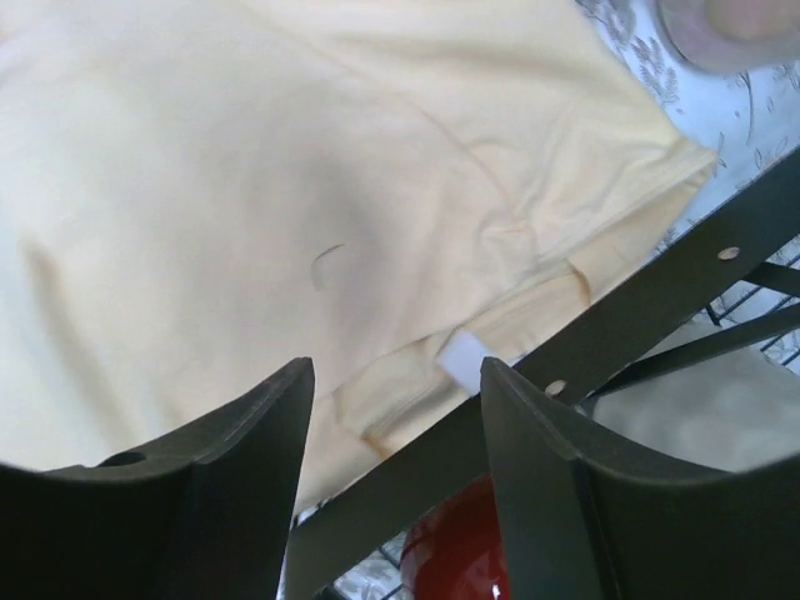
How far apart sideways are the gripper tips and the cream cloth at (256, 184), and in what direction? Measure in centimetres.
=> left by 6.3
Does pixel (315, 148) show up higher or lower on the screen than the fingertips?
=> higher
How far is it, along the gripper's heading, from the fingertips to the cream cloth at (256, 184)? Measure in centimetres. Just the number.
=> 9.9
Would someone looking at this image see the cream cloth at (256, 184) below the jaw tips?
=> no
